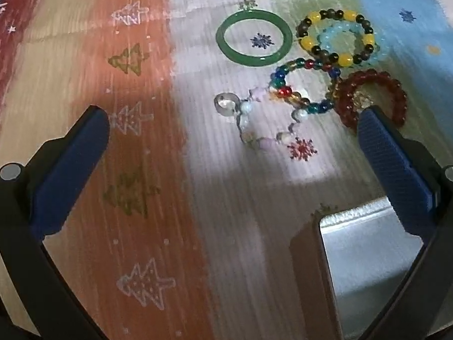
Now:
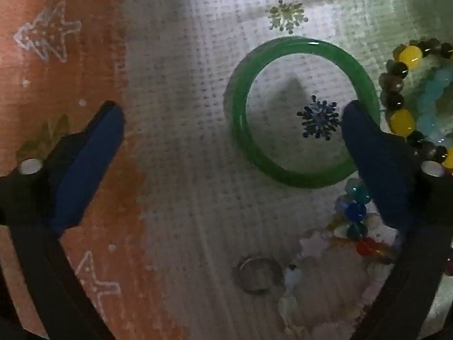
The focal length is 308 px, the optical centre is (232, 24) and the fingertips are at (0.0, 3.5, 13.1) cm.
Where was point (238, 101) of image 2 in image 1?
[221, 35]
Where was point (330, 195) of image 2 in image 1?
[266, 71]
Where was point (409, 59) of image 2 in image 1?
[312, 17]
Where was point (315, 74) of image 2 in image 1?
[259, 26]
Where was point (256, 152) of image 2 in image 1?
[229, 53]
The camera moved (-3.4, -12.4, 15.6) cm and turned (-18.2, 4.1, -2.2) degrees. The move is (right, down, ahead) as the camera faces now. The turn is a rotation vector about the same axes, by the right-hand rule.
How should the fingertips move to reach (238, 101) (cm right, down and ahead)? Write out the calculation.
In image 1: (221, 35)
Lens distortion: small
With the camera's turn undone = (221, 35) rotated by (18.2, -4.1, 2.2) degrees = (199, -66)
Shift in y = -66 − 101 = -167 px
Pixels from centre = -66 − 24 = -90 px
Depth = (focal length × move down − pixels from centre × move ahead) / shift = (308 × (-12.4) − (-90) × 15.6) / (-167) = (-3819.2 − (-1404)) / (-167) = -2415.2 / (-167) = 14.5 cm
Right of the camera = (x − centre x) × depth / focal length = (238 − 232) × 14.5 / 308 = 0.3 cm
Down from the camera = (y − centre y) × depth / focal length = (101 − 24) × 14.5 / 308 = 3.6 cm
From the fingertips = (right, down, depth) − fingertips = (0.3, 3.6, 14.5) − (0.0, 3.5, 13.1) = (0.3, 0.1, 1.4) cm
Would closing now pinch that exact spot? maybe
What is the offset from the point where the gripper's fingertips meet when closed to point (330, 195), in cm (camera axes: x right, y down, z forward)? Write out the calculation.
In image 1: (266, 71)
Lens distortion: too large to triangulate
Estimated depth ≈ 12.2 cm
Right of the camera ≈ 4.5 cm
Down from the camera ≈ 8.0 cm
From the fingertips = (right, down, depth) − fingertips = (4.5, 8.0, 12.2) − (0.0, 3.5, 13.1) = (4.5, 4.5, -0.9) cm
Would closing now pinch that exact spot? no
